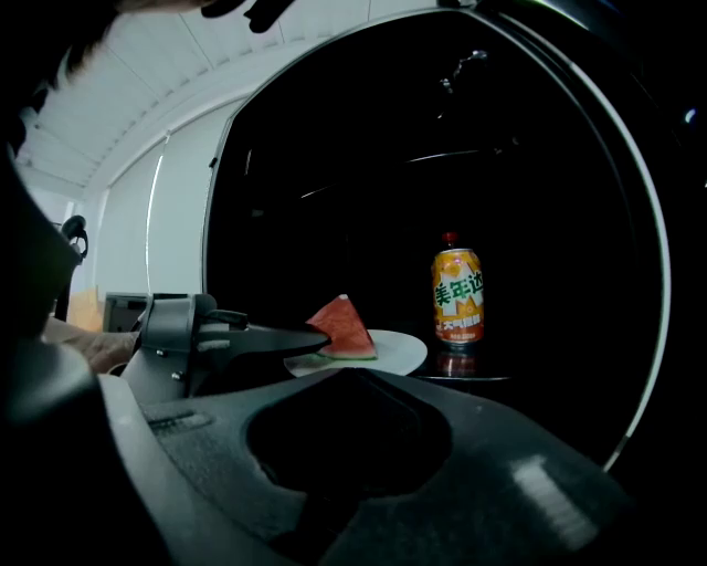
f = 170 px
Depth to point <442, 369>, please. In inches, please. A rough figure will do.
6 in
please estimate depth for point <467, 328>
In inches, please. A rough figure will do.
6 in
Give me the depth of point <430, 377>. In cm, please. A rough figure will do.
13 cm
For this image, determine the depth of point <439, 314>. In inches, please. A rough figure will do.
7 in
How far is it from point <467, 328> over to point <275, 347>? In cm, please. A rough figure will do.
19 cm
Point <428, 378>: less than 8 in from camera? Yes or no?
yes
